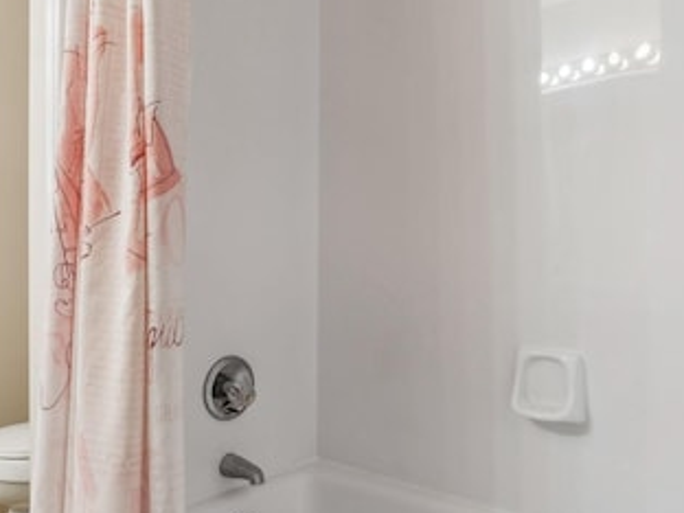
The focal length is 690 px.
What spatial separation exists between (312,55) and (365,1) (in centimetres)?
21

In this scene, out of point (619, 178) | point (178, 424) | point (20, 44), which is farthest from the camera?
point (20, 44)

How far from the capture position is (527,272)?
1.63 metres

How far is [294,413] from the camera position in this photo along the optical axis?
1.99 metres

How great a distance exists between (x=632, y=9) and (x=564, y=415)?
34.4 inches

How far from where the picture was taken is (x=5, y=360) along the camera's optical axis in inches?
100

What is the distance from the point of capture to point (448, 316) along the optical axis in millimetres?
1775

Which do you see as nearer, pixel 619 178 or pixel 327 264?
pixel 619 178

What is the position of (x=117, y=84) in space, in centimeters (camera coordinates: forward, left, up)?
(130, 43, 33)

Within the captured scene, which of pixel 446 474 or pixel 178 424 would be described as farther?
pixel 446 474

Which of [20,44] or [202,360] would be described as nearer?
[202,360]

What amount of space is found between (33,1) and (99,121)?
49 centimetres

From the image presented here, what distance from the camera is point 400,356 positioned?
6.15ft

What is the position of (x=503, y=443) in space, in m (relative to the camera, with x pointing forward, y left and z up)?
(1.67, -0.38, -0.45)

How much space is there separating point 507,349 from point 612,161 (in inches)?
19.4

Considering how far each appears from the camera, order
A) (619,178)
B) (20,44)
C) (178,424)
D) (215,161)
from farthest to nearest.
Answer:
(20,44) > (215,161) > (619,178) > (178,424)

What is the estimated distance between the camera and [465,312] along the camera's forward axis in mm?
1742

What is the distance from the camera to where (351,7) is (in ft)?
6.40

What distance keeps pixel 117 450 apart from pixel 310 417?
0.88m

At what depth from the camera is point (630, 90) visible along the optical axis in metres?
1.48

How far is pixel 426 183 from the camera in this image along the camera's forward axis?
1809mm

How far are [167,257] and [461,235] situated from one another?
0.79m

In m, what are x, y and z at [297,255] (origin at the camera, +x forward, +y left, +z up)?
(1.99, 0.13, 0.00)
